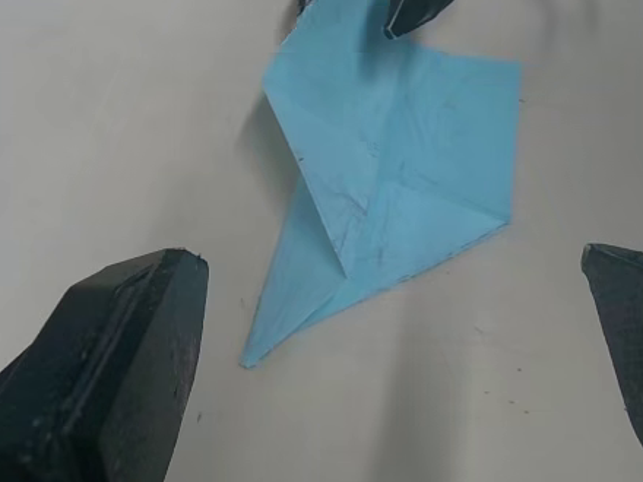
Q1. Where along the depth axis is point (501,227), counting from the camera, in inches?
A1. 7.6

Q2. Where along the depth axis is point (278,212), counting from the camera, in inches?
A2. 7.5

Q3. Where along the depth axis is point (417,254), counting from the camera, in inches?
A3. 7.2

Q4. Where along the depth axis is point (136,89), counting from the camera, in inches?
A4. 8.6

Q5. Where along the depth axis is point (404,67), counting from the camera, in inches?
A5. 8.7

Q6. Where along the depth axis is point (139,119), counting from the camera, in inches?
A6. 8.4

